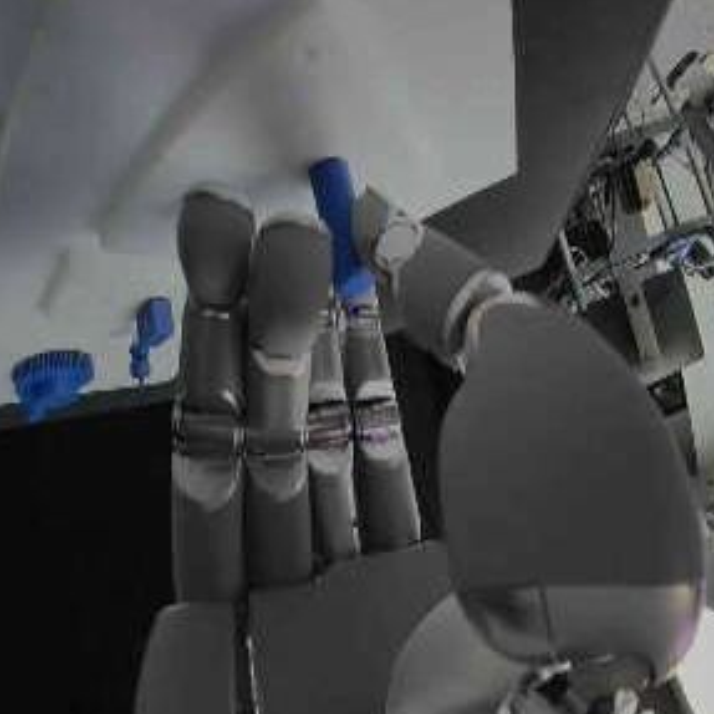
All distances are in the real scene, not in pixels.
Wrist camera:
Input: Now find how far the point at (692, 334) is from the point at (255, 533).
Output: Close to 138.1 centimetres.
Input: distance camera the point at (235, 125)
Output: Close to 9.4 centimetres.
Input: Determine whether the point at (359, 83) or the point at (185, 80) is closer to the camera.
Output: The point at (185, 80), I think.
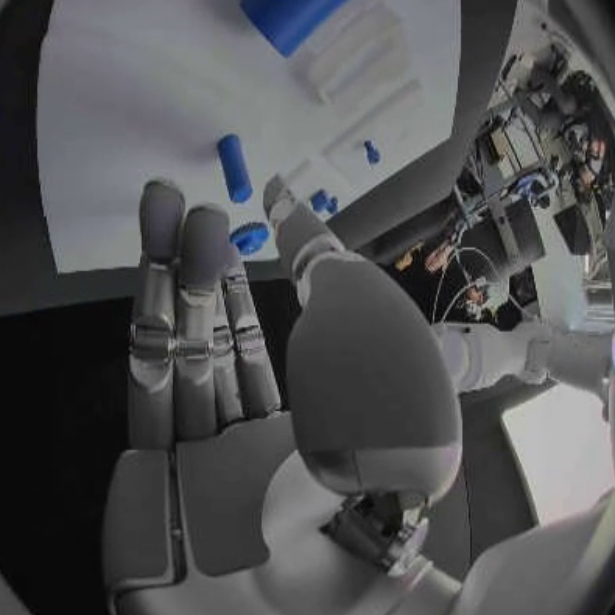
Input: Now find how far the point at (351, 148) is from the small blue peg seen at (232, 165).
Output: Close to 13.5 centimetres.
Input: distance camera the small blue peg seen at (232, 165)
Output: Close to 12.0 centimetres.
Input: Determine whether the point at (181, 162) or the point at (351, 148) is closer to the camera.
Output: The point at (181, 162), I think.
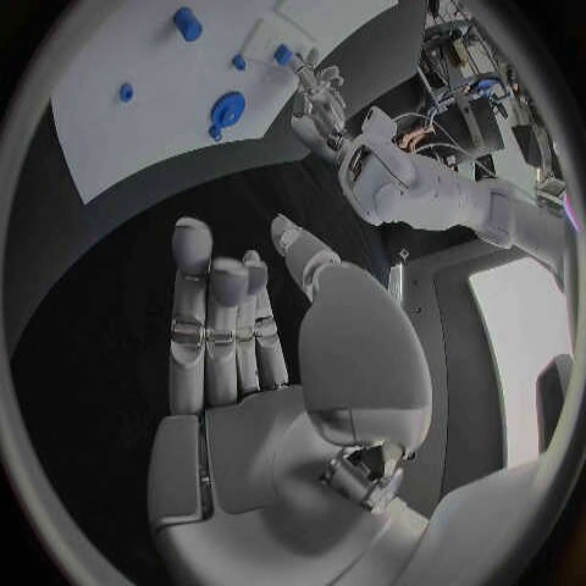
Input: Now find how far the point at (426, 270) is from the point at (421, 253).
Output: Close to 51.5 centimetres.
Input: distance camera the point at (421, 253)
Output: Close to 236.0 centimetres.
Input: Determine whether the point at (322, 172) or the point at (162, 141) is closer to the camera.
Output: The point at (162, 141), I think.
